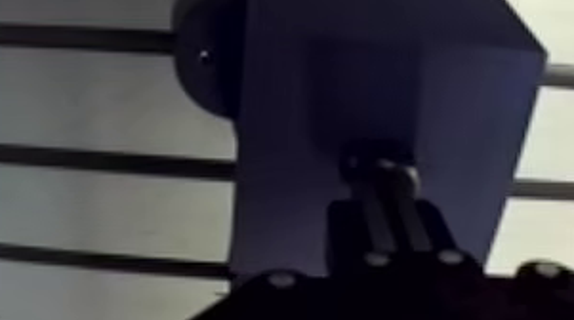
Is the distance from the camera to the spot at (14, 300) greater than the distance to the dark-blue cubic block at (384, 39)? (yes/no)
yes
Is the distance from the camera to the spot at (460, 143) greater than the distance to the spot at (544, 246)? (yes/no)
no
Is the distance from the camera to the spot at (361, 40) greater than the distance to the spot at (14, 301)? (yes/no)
no
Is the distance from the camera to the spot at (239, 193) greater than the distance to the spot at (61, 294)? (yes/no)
no
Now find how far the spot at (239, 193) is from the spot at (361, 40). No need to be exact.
It comes to 2in.
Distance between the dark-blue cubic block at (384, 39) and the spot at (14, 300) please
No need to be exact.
They're about 9in apart.
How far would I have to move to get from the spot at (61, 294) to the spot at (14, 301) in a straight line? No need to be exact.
Roughly 1in in a straight line.
